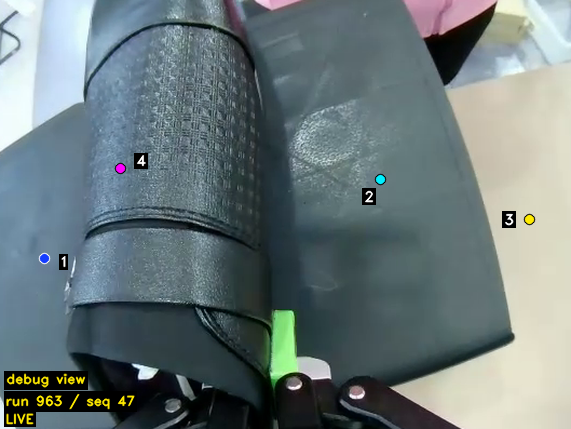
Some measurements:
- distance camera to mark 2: 228 mm
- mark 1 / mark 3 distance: 390 mm
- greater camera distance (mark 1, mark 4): mark 1
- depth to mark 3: 288 mm
